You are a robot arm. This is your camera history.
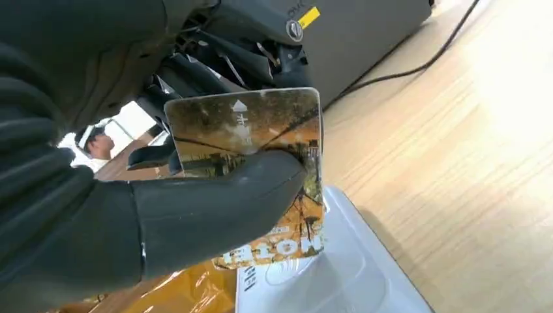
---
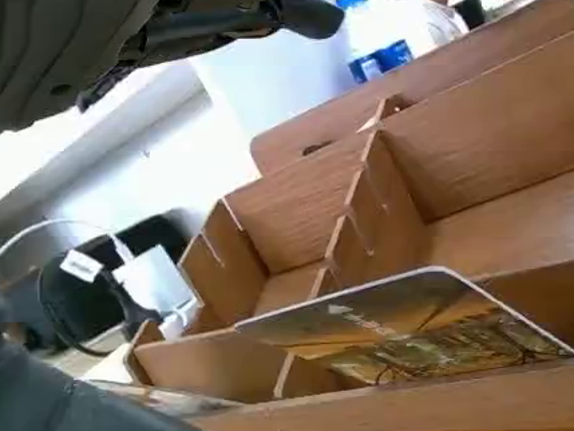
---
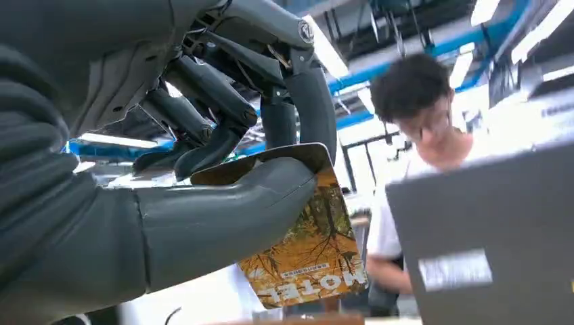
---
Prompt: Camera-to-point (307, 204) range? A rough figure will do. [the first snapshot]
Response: roughly 130 mm

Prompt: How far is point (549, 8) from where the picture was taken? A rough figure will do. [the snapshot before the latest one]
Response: roughly 217 mm

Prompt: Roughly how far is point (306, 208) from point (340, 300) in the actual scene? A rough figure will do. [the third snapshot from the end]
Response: roughly 40 mm

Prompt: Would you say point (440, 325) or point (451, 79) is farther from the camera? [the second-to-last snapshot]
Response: point (451, 79)

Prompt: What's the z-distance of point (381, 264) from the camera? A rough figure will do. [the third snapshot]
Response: roughly 852 mm

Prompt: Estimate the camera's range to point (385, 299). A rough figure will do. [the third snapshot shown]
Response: roughly 820 mm

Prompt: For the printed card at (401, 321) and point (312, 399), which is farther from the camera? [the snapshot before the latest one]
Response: point (312, 399)

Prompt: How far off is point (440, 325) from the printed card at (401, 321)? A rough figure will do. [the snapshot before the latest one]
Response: roughly 8 mm

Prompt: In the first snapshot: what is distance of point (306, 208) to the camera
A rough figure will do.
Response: roughly 129 mm

